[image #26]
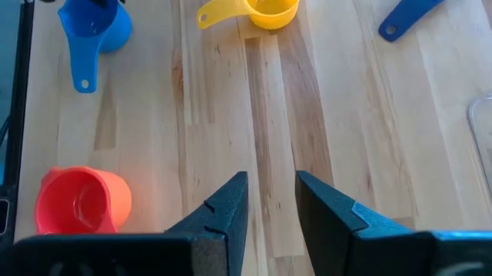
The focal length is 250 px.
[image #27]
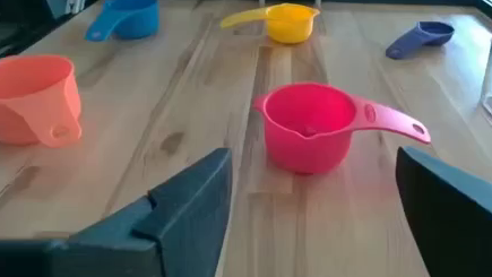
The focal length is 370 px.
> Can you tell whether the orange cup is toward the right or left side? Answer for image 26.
left
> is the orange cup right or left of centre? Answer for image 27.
left
